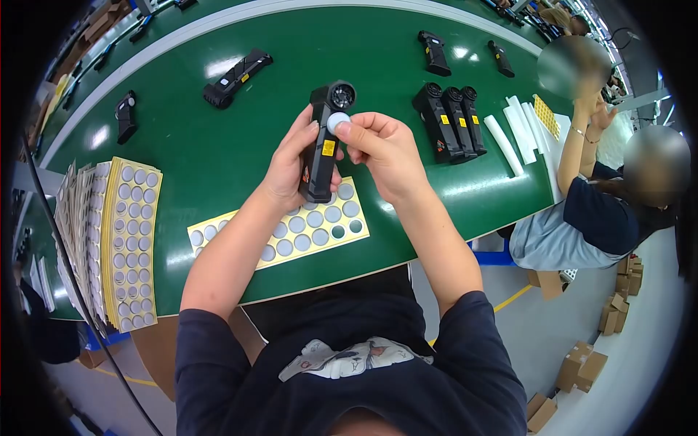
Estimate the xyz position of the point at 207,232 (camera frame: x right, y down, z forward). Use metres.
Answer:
(-0.255, 0.011, 0.333)

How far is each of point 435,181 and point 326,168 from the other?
0.246 m

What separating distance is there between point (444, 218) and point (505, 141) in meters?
0.356

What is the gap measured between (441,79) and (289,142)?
42.3 cm

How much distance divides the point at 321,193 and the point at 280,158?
0.229 feet

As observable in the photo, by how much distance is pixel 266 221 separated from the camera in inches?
11.89

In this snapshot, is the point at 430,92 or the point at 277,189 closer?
the point at 277,189

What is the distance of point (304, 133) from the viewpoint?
244mm

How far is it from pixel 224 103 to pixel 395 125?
0.339 m

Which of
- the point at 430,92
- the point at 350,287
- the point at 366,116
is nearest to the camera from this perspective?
the point at 366,116

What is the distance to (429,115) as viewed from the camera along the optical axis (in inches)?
14.69

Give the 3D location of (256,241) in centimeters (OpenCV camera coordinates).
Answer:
(-13.9, 2.3, 30.6)

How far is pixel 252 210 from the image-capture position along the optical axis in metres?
0.283

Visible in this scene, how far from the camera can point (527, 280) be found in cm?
128.2

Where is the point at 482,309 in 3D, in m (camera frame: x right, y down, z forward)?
(0.198, 0.127, 0.279)

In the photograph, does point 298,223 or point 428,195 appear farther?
point 298,223

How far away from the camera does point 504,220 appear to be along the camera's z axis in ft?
1.478

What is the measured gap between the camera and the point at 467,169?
0.423 m

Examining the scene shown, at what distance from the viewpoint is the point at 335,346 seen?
391mm

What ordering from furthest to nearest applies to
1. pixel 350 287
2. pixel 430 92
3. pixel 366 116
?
pixel 350 287, pixel 430 92, pixel 366 116

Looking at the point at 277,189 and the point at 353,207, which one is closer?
the point at 277,189

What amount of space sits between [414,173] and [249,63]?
40.3 cm

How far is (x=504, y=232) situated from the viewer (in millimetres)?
937
